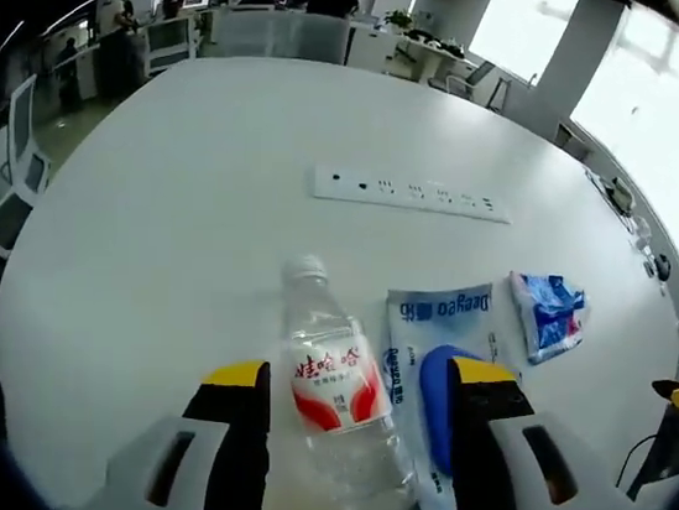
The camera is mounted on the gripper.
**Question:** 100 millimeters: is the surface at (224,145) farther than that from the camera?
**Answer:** Yes

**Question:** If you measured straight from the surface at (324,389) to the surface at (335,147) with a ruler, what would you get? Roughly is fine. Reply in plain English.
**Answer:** The Euclidean distance from the surface at (324,389) to the surface at (335,147) measures 30 centimeters.

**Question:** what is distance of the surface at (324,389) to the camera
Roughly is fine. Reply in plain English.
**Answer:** In this image, the depth of the surface at (324,389) is roughly 12 centimeters.

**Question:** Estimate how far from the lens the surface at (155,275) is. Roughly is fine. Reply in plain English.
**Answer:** The camera sees the surface at (155,275) at a depth of 18 centimeters.

